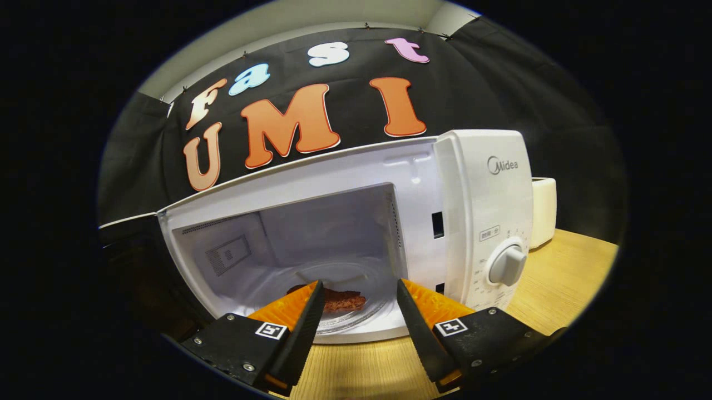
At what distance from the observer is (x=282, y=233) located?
394 mm

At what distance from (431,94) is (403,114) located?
0.18 meters

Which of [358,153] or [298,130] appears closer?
[358,153]

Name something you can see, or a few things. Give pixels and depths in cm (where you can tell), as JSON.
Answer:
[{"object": "white microwave oven", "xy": [484, 200], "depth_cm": 9.4}, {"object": "white appliance", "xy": [544, 211]}, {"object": "control knob", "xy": [506, 265]}]

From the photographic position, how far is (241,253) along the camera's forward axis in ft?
0.98

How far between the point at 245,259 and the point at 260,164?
14.50 inches

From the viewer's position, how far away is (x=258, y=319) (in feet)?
0.24

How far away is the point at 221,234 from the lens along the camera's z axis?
25.1 cm

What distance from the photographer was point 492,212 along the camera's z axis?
0.09 m

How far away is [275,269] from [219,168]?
0.49m

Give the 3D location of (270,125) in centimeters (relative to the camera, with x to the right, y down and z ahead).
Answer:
(-30.1, -31.3, 50.6)

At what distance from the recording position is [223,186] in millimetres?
116

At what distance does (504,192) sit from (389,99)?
580mm

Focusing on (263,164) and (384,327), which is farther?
(263,164)

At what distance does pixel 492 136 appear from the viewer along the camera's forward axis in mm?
88

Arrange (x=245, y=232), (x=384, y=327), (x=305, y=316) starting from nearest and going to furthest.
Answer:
(x=305, y=316), (x=384, y=327), (x=245, y=232)

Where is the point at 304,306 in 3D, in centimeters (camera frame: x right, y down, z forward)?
(-3.7, 8.1, 10.1)

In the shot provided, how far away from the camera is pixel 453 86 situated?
0.50m
